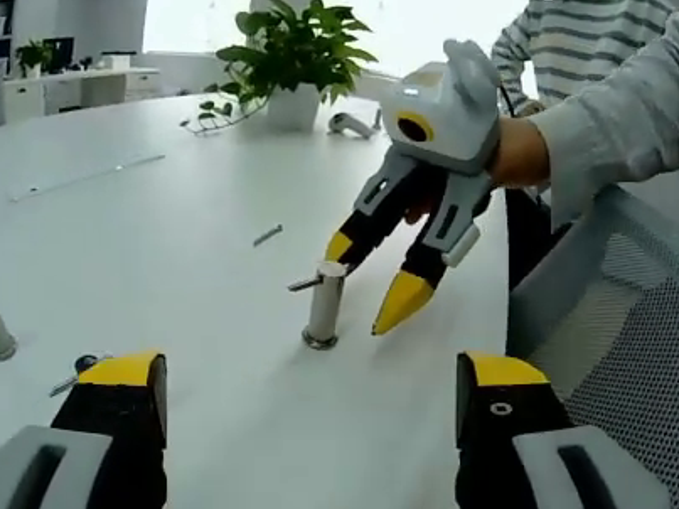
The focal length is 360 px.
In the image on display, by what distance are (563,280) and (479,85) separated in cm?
22.7

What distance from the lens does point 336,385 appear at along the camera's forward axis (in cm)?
23.0

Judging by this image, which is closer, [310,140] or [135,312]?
[135,312]

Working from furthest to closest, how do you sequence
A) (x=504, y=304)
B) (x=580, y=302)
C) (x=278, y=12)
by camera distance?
(x=278, y=12), (x=504, y=304), (x=580, y=302)

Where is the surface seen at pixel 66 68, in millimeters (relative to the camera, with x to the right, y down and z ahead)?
(-2644, -1719, 2335)

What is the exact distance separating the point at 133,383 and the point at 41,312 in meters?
0.214

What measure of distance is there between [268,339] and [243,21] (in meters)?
0.854

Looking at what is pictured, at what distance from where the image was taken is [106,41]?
3.397 metres

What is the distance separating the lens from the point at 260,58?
2.458ft

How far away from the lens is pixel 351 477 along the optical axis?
17.1 cm

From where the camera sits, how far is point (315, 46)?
2.487 ft

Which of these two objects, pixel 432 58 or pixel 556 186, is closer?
pixel 556 186

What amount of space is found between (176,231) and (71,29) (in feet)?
17.793

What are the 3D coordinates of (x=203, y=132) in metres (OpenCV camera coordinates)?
(-0.315, -0.279, 0.746)

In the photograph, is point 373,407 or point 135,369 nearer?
point 135,369

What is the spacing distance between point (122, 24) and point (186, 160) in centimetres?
452.5

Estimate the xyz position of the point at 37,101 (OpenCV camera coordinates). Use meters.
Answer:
(-2.252, -1.056, 1.758)

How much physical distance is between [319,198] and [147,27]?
4263 mm

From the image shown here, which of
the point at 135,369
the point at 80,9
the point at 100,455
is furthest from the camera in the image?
the point at 80,9

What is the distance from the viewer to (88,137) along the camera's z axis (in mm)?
603

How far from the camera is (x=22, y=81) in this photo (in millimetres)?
1631

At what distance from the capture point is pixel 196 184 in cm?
47.8

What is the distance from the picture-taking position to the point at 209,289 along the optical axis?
11.43 inches
